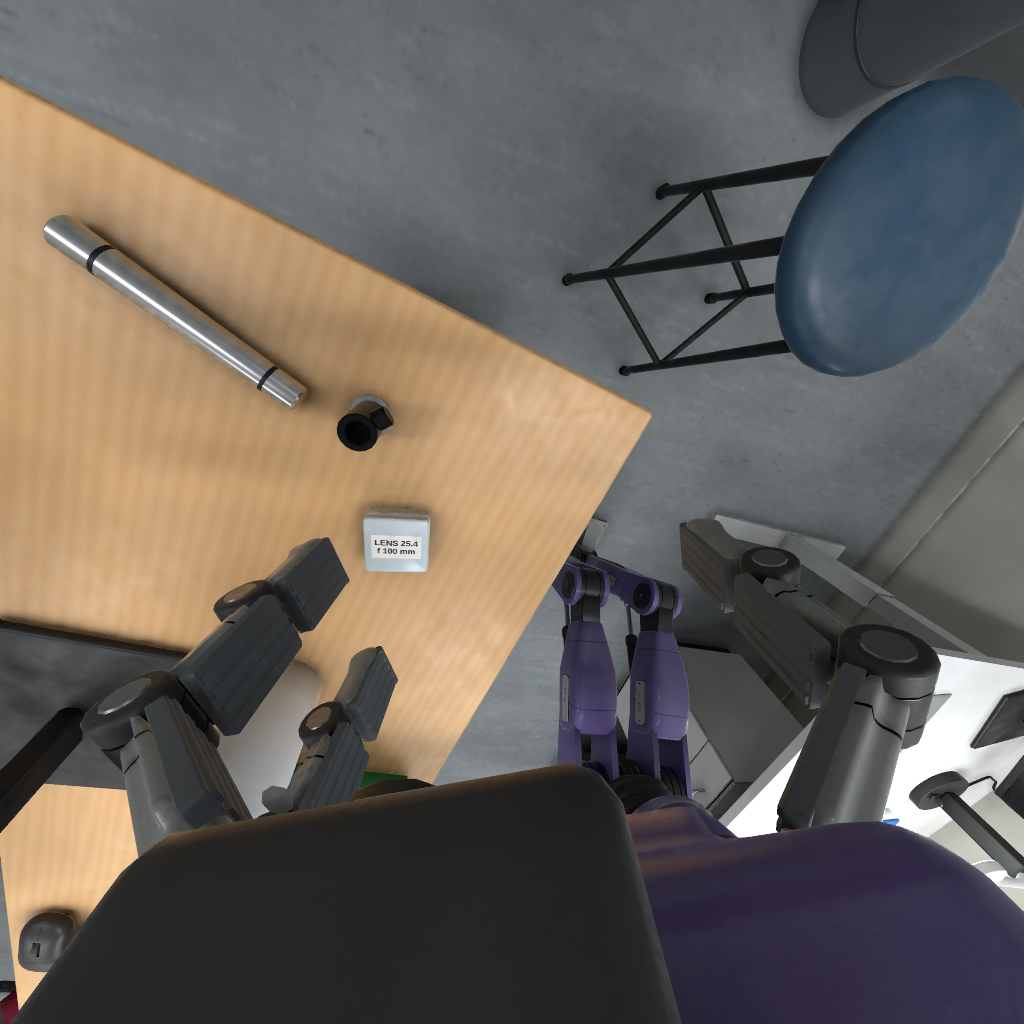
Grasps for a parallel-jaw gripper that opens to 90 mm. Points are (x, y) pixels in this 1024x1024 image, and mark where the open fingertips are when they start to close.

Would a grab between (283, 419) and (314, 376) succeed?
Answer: No

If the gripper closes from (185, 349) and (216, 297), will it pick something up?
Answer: Yes

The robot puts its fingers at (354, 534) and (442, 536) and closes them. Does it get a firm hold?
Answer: Yes

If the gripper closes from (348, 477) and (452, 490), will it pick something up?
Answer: No

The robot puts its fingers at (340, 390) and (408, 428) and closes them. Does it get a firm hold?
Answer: Yes

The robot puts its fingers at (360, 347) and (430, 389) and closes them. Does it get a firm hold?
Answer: No

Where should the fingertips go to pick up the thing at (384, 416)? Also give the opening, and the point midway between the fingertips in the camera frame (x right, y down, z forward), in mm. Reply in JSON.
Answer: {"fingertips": [[361, 385], [383, 451]], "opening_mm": 47, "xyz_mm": [-99, -65, 268]}

